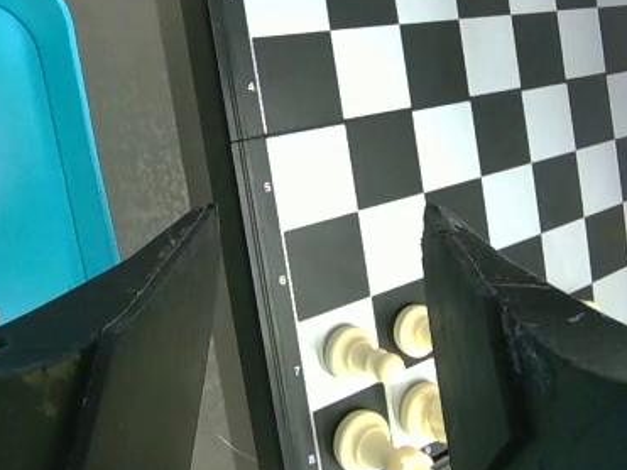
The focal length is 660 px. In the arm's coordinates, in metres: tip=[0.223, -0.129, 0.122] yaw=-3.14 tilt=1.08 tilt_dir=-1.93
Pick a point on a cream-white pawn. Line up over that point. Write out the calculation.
Cream-white pawn: at (364, 447)
Where the gripper would land: (158, 217)
Gap right in the image ~ 0.072 m
Gap up in the image ~ -0.085 m
Image right, in the arm's axes = (cos(yaw), sin(yaw)) = (cos(-3.14), sin(-3.14)) = (-1.000, -0.002)
Image up, in the arm's axes = (-sin(yaw), cos(yaw)) = (0.002, -1.000)
Move = gap right * image right + gap up * image up = 0.072 * (-1.000, -0.002) + (-0.085) * (0.002, -1.000) = (-0.072, 0.085) m
Target = tip + move = (0.223, -0.129) + (-0.072, 0.085) = (0.151, -0.044) m
Distance to move = sqrt((-0.072)**2 + 0.085**2) = 0.111 m
Lined up to begin with (within 0.02 m)? 0.111 >= 0.02, so no
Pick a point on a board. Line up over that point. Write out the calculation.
Board: at (487, 71)
Where the gripper would land: (158, 217)
Gap right in the image ~ 0.148 m
Gap up in the image ~ 0.067 m
Image right, in the arm's axes = (cos(yaw), sin(yaw)) = (cos(-3.14), sin(-3.14)) = (-1.000, -0.002)
Image up, in the arm's axes = (-sin(yaw), cos(yaw)) = (0.002, -1.000)
Move = gap right * image right + gap up * image up = 0.148 * (-1.000, -0.002) + 0.067 * (0.002, -1.000) = (-0.148, -0.067) m
Target = tip + move = (0.223, -0.129) + (-0.148, -0.067) = (0.075, -0.196) m
Distance to move = sqrt((-0.148)**2 + (-0.067)**2) = 0.162 m
Lined up to begin with (within 0.02 m)? 0.162 >= 0.02, so no
